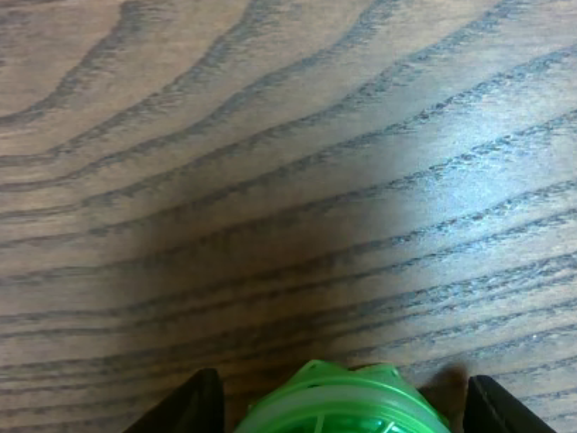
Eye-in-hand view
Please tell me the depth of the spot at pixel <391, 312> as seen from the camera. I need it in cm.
approximately 10.0 cm

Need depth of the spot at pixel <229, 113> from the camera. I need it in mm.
approximately 108 mm

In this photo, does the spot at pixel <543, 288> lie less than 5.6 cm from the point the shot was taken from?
no

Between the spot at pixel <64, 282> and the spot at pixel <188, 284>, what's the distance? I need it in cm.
approximately 2.9 cm

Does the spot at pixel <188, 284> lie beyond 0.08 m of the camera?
yes

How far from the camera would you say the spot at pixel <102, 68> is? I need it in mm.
approximately 112 mm

